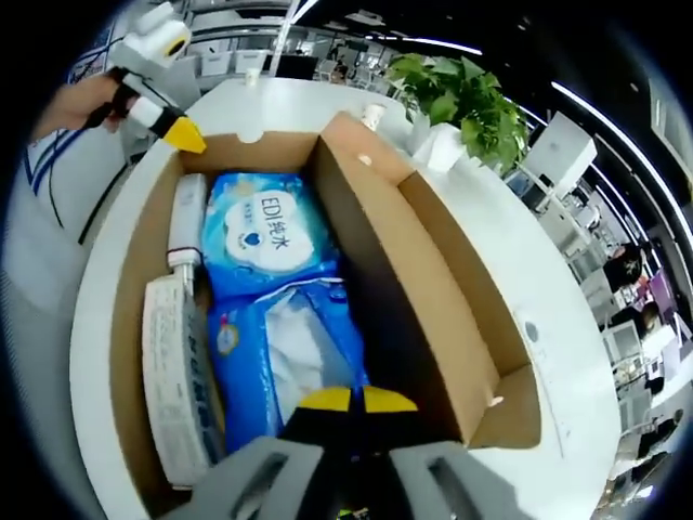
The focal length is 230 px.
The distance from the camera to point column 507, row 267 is 353mm.
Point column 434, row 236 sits 266mm from the camera.
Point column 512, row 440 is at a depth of 69mm.
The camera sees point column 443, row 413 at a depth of 91mm.
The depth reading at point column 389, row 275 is 126mm.
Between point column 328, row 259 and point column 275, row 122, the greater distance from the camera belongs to point column 275, row 122.
